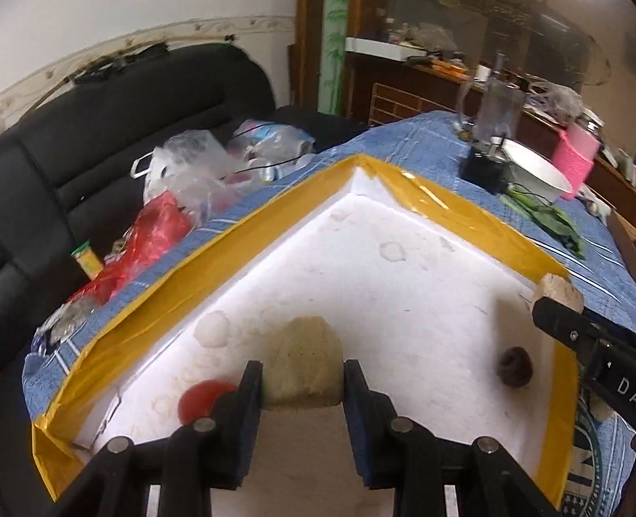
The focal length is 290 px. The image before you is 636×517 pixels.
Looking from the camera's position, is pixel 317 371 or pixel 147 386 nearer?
pixel 317 371

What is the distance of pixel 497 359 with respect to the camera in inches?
6.63

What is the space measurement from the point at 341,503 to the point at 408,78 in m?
1.093

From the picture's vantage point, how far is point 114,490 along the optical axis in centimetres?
3.8

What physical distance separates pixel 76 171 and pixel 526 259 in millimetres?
895

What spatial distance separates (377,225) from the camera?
250mm

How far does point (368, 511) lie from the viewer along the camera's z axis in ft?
0.324

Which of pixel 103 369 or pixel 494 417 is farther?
pixel 494 417

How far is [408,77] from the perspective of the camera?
0.839 meters

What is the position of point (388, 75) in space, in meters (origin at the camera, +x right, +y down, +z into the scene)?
(0.260, -0.666, 0.891)

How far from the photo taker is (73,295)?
1.836ft

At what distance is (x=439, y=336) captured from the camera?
0.178m

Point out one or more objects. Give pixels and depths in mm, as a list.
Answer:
- red fruit (202, 397): 110 mm
- beige fruit (302, 366): 99 mm

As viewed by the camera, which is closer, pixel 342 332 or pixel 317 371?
pixel 317 371

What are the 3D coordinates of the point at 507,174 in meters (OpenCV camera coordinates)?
(0.252, -0.119, 0.322)

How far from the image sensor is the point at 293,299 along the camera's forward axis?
0.185 metres

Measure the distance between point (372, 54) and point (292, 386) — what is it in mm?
1088

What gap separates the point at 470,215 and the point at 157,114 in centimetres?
84.8
